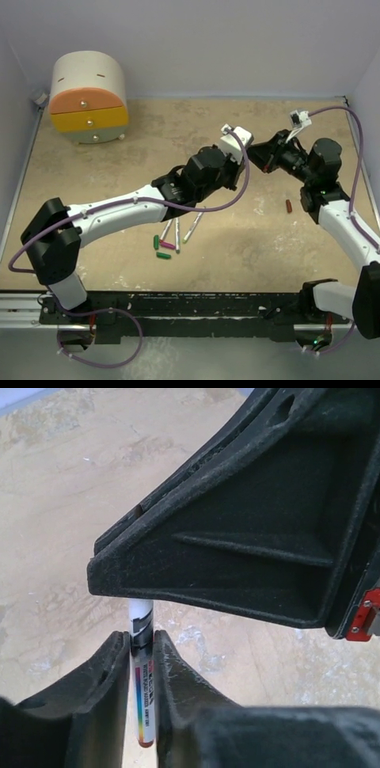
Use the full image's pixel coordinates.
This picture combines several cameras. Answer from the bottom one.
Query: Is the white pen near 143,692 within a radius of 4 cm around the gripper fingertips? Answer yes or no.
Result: Yes.
